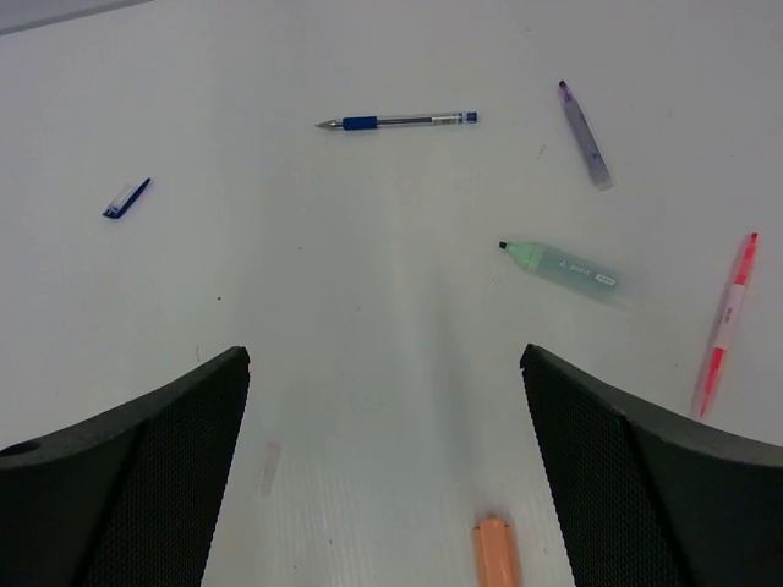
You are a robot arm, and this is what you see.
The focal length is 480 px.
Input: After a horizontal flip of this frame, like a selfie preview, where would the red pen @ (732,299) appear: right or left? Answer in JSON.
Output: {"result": "left"}
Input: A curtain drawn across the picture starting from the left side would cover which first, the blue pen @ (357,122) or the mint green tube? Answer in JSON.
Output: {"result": "the blue pen"}
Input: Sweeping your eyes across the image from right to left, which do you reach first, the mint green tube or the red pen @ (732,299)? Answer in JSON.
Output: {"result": "the red pen"}
